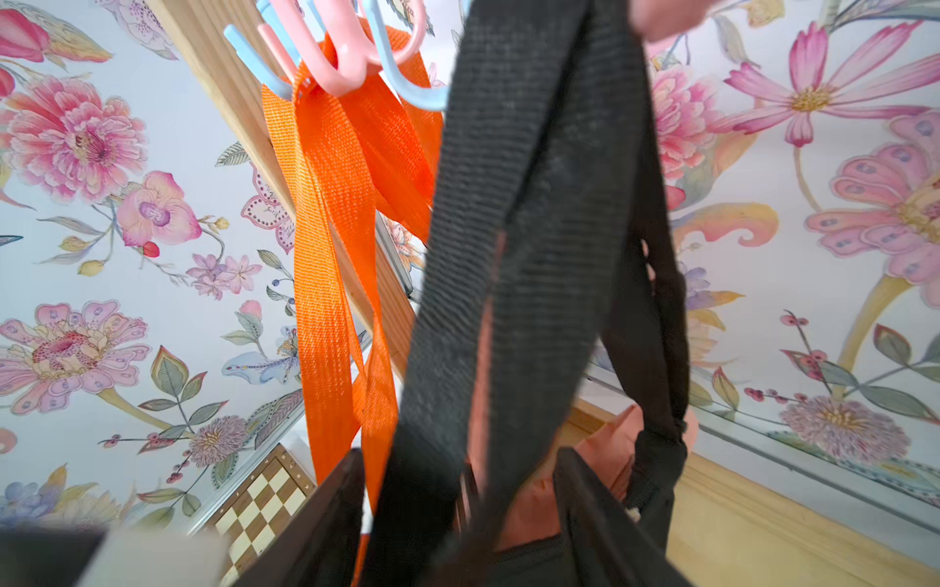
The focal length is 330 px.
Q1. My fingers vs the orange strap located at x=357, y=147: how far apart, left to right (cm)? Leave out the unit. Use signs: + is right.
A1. -4.4

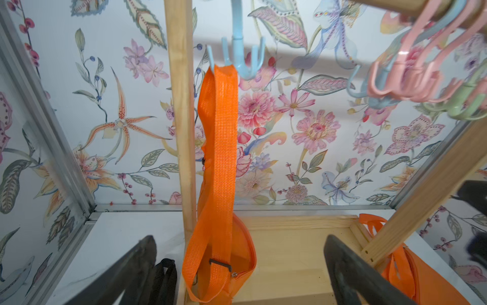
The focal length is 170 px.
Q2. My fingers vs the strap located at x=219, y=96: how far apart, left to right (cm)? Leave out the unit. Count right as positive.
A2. -2.2

